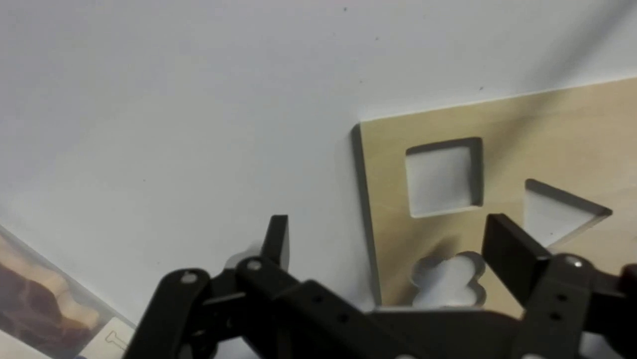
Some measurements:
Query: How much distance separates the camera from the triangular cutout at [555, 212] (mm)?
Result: 177 millimetres
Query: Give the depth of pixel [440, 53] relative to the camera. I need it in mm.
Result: 153 millimetres
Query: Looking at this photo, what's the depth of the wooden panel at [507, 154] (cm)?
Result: 16.7 centimetres
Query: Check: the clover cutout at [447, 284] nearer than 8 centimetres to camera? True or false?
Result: false
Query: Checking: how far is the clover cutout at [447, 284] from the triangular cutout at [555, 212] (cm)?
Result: 6.3 centimetres
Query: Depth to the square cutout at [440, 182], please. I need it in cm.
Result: 17.2 centimetres
